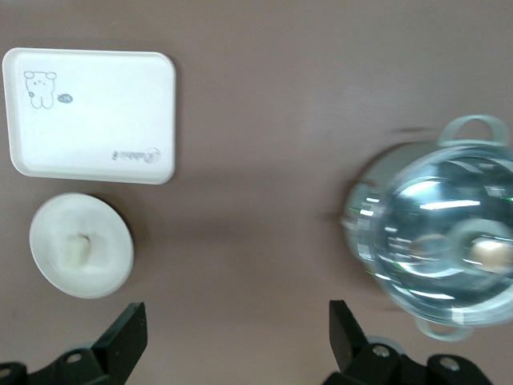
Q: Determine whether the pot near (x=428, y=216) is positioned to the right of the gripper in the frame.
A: Yes
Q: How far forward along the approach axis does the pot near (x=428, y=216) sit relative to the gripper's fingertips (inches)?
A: Roughly 12.3in
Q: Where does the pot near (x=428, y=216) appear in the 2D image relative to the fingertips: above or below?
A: Above
